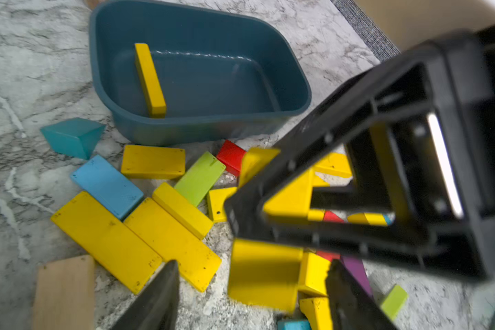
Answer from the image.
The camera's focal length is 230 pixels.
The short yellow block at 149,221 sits 14.1 centimetres from the gripper's fingertips.
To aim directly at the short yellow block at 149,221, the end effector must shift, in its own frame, down.
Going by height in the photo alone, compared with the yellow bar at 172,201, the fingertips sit lower.
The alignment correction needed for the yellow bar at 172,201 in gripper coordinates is 6.9 centimetres left and 5.3 centimetres down.
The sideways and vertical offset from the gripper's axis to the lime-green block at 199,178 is 5.2 centimetres left and 5.6 centimetres down.
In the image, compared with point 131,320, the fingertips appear higher.
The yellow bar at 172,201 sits 13.2 centimetres from the gripper's fingertips.
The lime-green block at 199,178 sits 15.5 centimetres from the gripper's fingertips.
